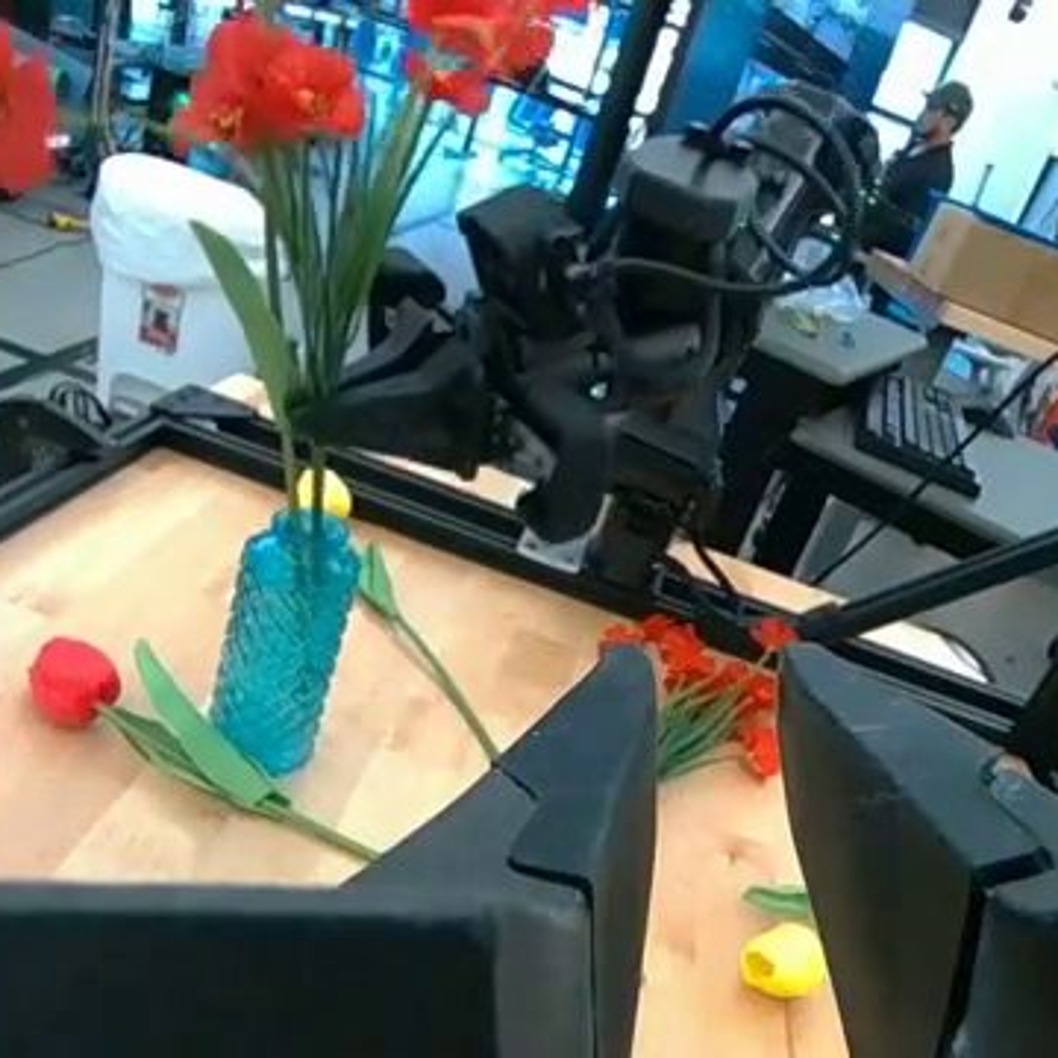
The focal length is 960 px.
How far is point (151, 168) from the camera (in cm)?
254.2
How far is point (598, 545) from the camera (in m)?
0.755
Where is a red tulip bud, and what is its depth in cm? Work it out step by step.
Position in the image: (72, 683)
Edges: (39, 652), (99, 712)
Span in pixels = √((99 − 39)² + (712 − 652)²) = 85 px
Actual span ≈ 4.2 cm
Depth = focal length × actual span ÷ span in pixels = 960 × 4.2 ÷ 85 = 47.4 cm
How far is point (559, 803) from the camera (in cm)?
6.9
